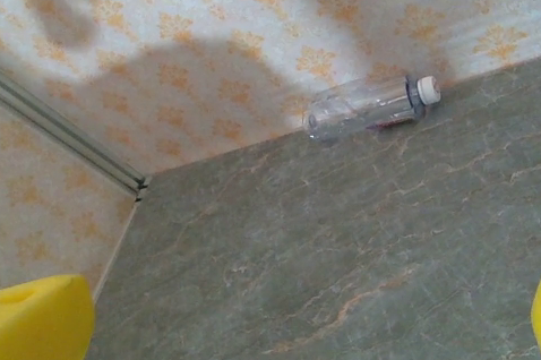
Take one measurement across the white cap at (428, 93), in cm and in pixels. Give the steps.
Real size: about 3.2 cm
Opposite edges: (425, 77), (431, 103)
Size in pixels = sqrt((431 - 425)^2 + (103 - 77)^2) = 27 px
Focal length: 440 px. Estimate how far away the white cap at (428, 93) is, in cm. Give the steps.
Distance from the camera = focal length * real size / size in pixels = 440 * 3.2 / 27 = 52.1 cm
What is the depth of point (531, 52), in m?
0.511
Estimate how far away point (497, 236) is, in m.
0.406
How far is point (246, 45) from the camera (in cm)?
58.1
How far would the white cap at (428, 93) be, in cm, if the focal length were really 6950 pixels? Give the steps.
Distance from the camera = focal length * real size / size in pixels = 6950 * 3.2 / 27 = 823.7 cm
